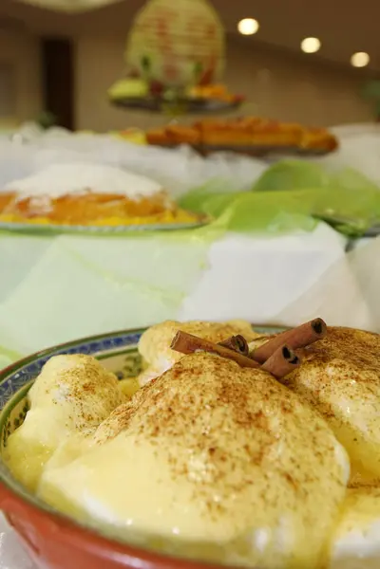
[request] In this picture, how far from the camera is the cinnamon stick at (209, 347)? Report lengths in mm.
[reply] 401 mm.
